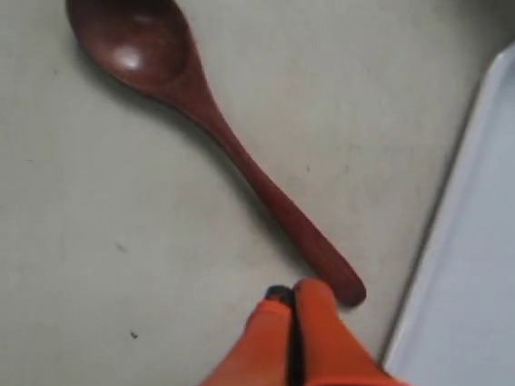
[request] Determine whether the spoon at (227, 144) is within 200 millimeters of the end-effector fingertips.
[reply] Yes
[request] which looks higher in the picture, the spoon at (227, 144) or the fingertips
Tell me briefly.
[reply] The spoon at (227, 144) is higher in the picture.
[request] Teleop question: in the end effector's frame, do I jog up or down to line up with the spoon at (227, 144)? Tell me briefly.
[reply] Move the gripper up.
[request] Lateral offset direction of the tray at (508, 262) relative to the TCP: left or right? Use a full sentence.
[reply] To center on the tray at (508, 262), the arm must translate right.
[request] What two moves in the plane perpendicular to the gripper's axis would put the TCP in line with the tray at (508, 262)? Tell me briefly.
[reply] It's 10.7 centimeters right and 3.3 centimeters down.
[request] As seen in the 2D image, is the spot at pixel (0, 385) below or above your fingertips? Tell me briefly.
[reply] In the 2D image, the spot at pixel (0, 385) is below the fingertips.
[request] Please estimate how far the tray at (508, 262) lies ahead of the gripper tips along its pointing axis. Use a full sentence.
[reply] The approach depth from the fingertips to the tray at (508, 262) is about 9.4 centimeters.
